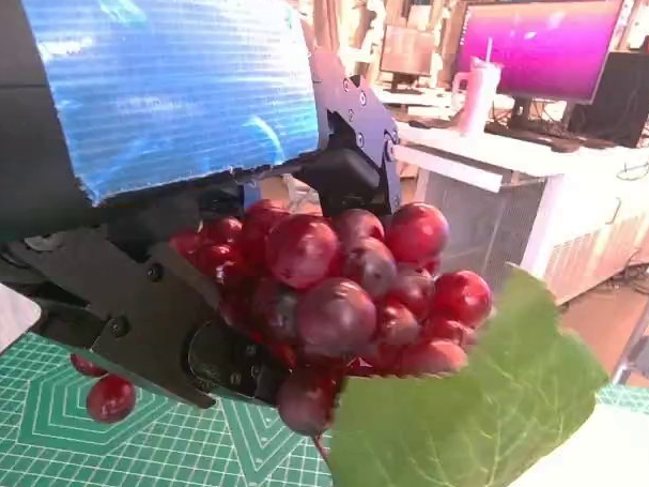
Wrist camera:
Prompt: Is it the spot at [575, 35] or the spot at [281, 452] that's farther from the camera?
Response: The spot at [575, 35].

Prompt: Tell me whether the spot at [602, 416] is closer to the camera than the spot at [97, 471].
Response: No.

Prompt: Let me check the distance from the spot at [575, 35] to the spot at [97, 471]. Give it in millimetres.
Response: 1689 mm.

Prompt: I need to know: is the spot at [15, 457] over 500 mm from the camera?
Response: No.

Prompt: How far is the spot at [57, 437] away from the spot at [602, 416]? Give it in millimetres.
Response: 375 mm.

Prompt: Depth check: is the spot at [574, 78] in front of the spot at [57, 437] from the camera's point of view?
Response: No.

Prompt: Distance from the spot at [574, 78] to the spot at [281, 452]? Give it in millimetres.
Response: 1591 mm.

